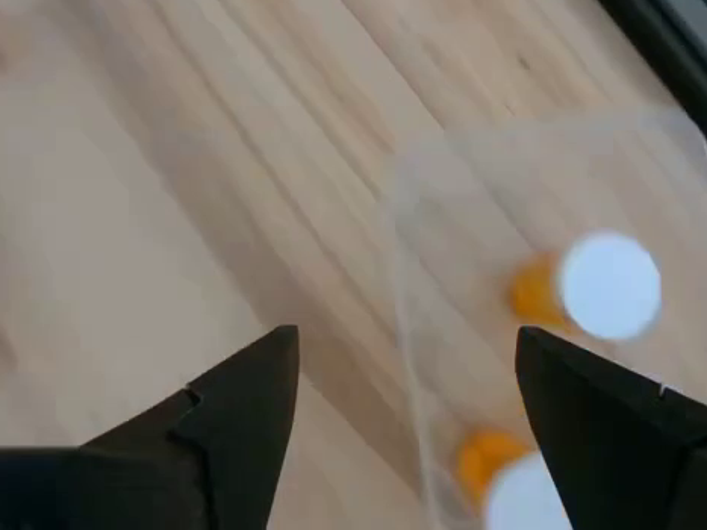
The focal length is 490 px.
Compute the distance between the fingertips and the white cap at [607, 270]. Tell me briefly.
Answer: approx 5.7 inches
